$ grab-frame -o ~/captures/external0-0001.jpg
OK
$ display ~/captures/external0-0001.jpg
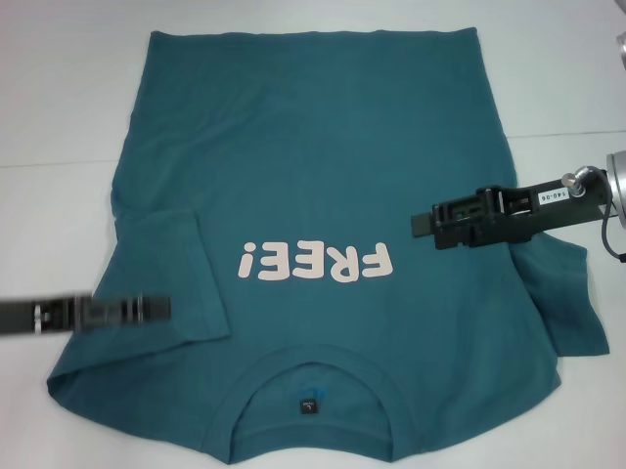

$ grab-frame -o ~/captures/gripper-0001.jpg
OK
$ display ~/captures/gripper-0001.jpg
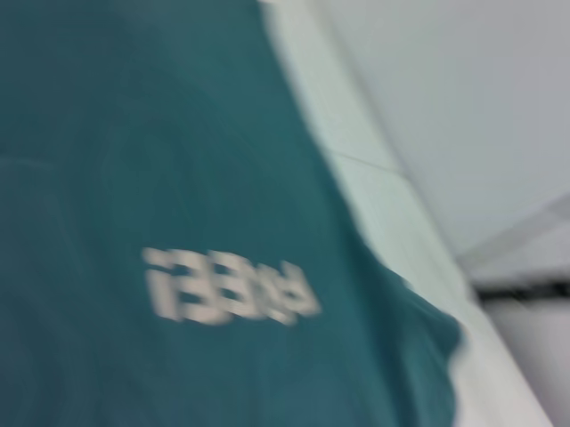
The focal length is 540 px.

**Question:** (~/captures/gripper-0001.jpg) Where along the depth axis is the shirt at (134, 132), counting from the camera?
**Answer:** ~15.6 in.

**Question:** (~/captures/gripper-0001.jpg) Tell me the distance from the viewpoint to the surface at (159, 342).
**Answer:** ~12.2 in.

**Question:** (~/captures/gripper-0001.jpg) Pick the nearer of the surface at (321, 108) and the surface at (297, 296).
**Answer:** The surface at (297, 296).

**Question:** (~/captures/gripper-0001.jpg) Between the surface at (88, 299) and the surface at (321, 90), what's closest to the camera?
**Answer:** The surface at (88, 299).

